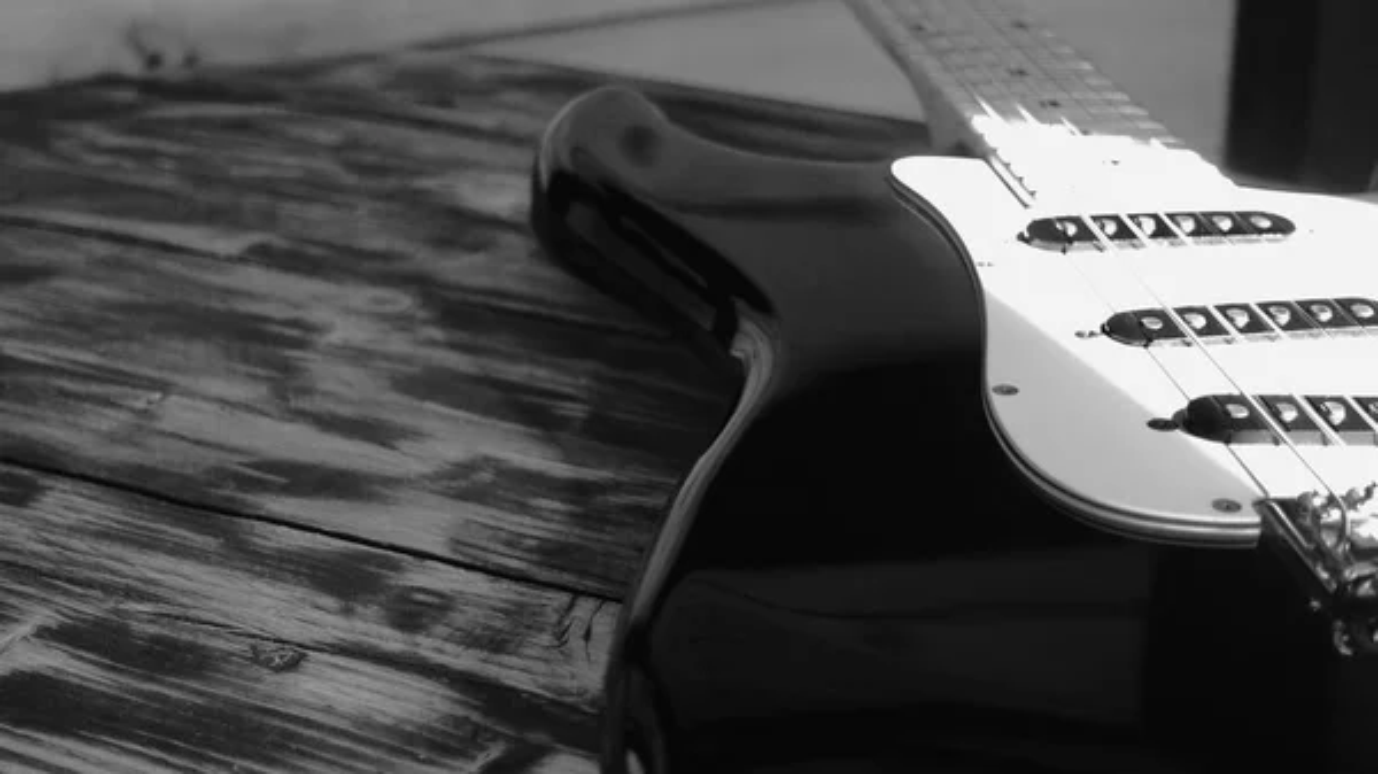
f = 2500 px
Q1. Tell me if the single-coil pickup at (1154, 230) is nearer to the camera than 0.47 meters. True or false?
A1. false

Q2. From where this photo was taken, how far away is pixel (529, 540)?
A2. 0.693 meters

Q3. Relative to the camera, is pixel (924, 207) nearer than pixel (1236, 375)? True or false?
A3. false

Q4. In this photo, does pixel (554, 524) lie less than 0.31 meters from the point the shot was taken from? True or false?
A4. false

